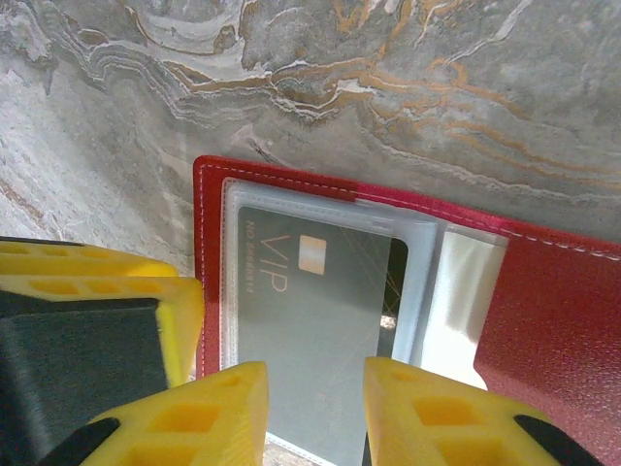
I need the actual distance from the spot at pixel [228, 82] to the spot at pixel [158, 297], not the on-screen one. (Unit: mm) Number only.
71
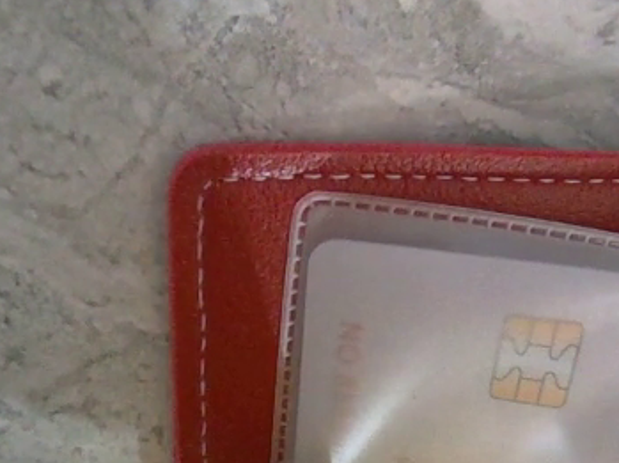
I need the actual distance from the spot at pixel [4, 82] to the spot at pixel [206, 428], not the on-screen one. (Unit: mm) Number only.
45
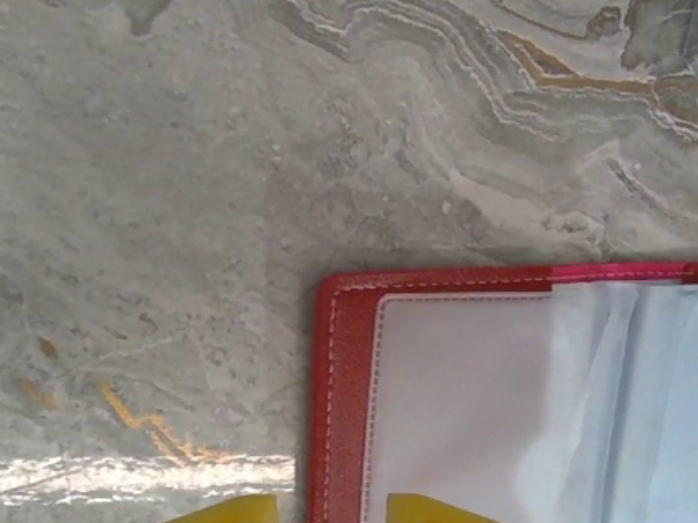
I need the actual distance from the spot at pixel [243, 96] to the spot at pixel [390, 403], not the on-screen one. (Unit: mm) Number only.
75
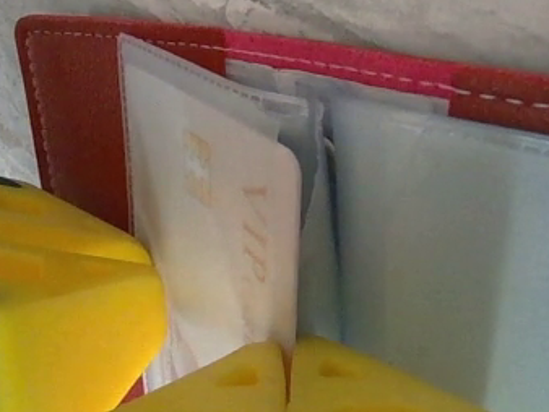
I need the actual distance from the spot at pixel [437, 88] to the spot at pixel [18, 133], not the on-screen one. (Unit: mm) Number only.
134
